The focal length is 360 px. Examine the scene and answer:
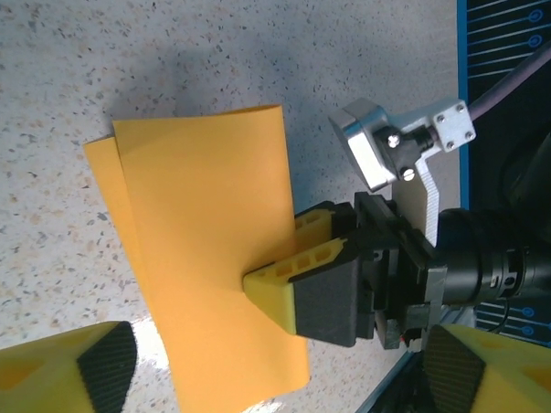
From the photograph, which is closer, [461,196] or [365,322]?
[365,322]

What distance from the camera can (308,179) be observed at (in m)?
0.29

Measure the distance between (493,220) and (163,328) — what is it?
0.666 ft

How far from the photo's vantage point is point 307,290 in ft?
0.60

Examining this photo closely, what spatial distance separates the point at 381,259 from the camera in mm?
188

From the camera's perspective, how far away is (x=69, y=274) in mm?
163

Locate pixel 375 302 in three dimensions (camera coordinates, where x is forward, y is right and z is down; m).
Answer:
(0.198, 0.056, 0.054)

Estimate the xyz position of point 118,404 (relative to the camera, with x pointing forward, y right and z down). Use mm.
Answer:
(85, -38, 48)

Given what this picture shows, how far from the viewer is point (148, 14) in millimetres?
186

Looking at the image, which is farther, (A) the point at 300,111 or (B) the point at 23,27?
(A) the point at 300,111

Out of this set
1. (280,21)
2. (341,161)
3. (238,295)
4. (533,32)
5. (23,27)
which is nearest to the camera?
(23,27)

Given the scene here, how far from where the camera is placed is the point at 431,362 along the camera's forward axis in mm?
90

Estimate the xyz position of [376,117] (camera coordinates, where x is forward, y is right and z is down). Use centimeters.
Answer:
(16.9, 4.8, -4.2)

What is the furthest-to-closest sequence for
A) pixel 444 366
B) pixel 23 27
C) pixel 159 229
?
pixel 159 229, pixel 23 27, pixel 444 366

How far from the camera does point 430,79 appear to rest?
48.2 cm

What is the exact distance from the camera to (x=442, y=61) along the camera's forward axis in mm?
515

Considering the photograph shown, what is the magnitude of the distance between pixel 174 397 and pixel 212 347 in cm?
3.6

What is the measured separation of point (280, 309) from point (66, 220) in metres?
0.11

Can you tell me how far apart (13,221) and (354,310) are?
165 mm

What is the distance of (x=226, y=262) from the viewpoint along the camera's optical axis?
20.1 centimetres

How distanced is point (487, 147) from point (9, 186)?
0.69 metres

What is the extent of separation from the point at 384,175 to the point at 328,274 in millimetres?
57

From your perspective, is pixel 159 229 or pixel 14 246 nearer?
pixel 14 246
